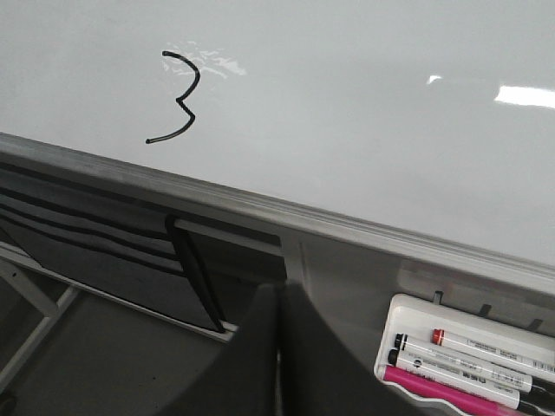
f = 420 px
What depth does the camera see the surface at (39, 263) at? Roughly 32.7 inches
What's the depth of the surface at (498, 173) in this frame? Roughly 10.1 inches
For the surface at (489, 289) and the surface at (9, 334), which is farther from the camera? The surface at (9, 334)
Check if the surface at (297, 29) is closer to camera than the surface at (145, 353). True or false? True
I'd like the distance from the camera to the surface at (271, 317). Roughly 3.7 inches
